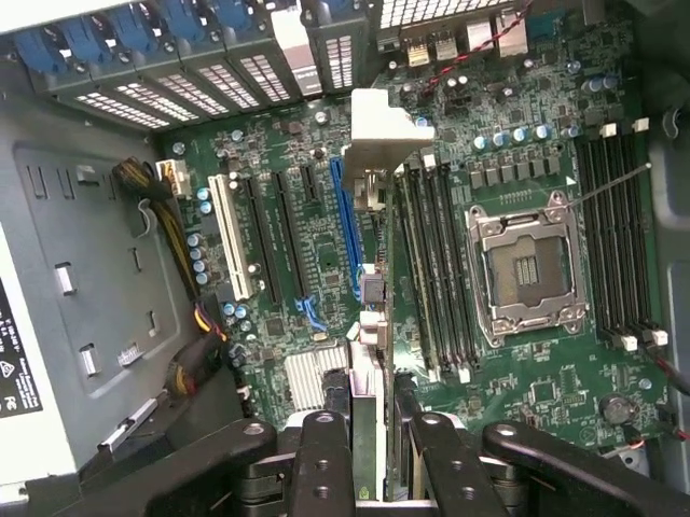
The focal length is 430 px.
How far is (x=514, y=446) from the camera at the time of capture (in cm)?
9.7

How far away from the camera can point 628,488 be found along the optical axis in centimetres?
8.0

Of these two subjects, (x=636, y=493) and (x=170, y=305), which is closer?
(x=636, y=493)

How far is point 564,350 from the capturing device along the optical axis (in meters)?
0.303

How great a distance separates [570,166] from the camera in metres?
0.285

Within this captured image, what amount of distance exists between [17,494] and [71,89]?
172 mm

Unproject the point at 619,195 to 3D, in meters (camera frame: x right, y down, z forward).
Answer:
(0.186, -0.046, 0.284)

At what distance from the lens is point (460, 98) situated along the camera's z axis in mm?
273

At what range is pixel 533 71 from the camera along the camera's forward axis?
278 mm

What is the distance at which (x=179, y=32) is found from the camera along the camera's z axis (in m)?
0.170

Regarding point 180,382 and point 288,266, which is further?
point 288,266

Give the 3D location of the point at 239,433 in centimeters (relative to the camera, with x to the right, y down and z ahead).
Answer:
(-2.4, 4.0, 9.9)

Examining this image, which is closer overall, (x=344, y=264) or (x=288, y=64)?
(x=288, y=64)

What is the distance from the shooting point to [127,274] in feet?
0.766

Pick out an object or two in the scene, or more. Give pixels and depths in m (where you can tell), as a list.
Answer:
- gpu (369, 354)
- open processor socket (527, 269): 0.293 m

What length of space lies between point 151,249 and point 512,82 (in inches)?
10.16

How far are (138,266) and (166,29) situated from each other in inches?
5.12

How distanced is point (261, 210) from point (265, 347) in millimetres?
99
